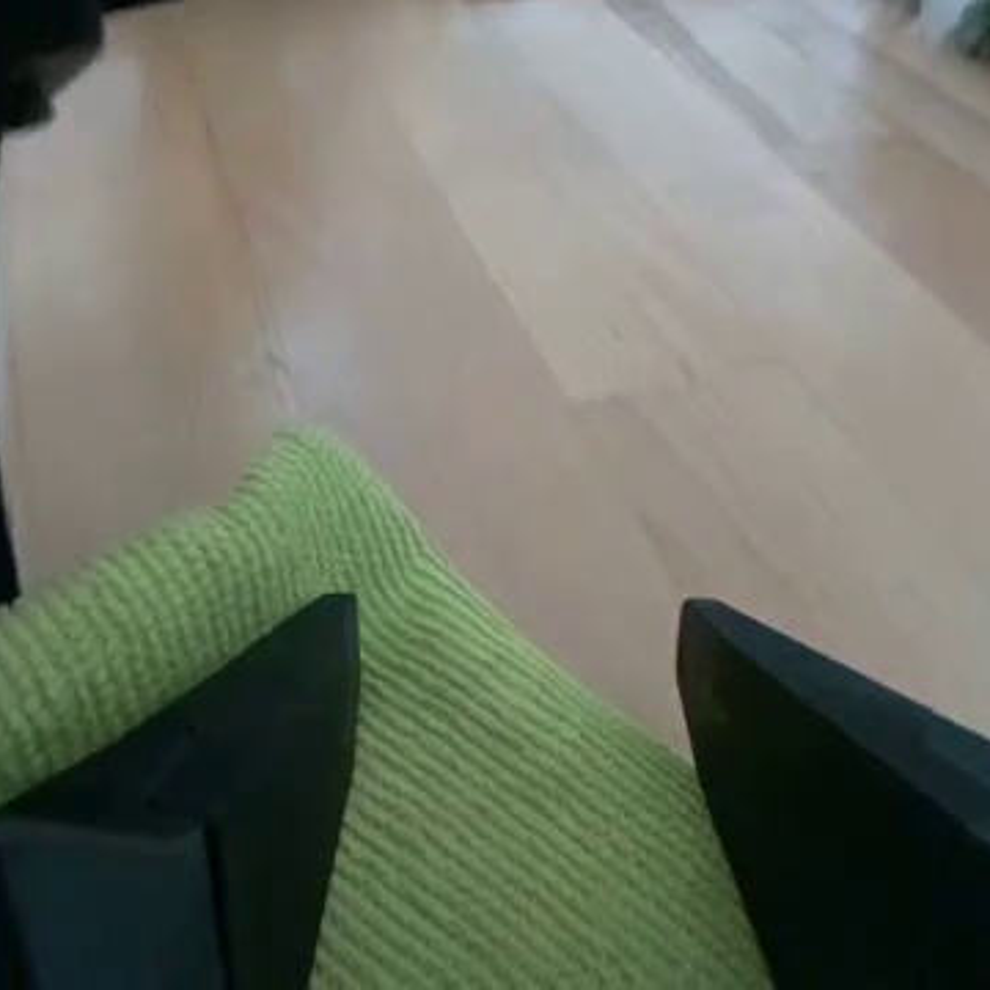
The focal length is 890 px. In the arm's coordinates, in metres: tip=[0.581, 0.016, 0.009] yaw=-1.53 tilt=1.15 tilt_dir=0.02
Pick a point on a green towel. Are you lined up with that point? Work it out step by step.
Green towel: pixel (532, 875)
Spot straight below the gripper: (529, 671)
Offset right in the image ≈ -0.001 m
Offset up in the image ≈ -0.025 m
Image right, in the arm's axes = (cos(yaw), sin(yaw)) = (cos(-1.53), sin(-1.53)) = (0.041, -0.999)
Image up, in the arm's axes = (-sin(yaw), cos(yaw)) = (0.999, 0.041)
Move = offset right · image right + offset up · image up = -0.001 · (0.041, -0.999) + (-0.025) · (0.999, 0.041) = (-0.025, 0.000) m
New position = tip + move = (0.581, 0.016) + (-0.025, 0.000) = (0.556, 0.016) m
Length of the move = √((-0.025)² + 0.000²) = 0.025 m
Lined up (within 0.02 m)? 0.025 ≥ 0.02, so no
